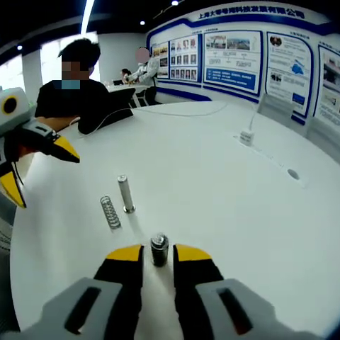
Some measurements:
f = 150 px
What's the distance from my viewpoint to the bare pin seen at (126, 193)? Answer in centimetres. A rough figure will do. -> The camera is 17 centimetres from the bare pin seen at (126, 193).
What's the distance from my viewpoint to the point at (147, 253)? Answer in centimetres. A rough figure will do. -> The camera is 15 centimetres from the point at (147, 253).
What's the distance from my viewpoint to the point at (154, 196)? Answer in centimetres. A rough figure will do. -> The camera is 22 centimetres from the point at (154, 196).
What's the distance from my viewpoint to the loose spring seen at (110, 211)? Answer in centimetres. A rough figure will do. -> The camera is 18 centimetres from the loose spring seen at (110, 211).
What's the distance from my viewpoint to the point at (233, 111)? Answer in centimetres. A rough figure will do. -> The camera is 74 centimetres from the point at (233, 111).
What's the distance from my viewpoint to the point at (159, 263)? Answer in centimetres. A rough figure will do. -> The camera is 13 centimetres from the point at (159, 263).
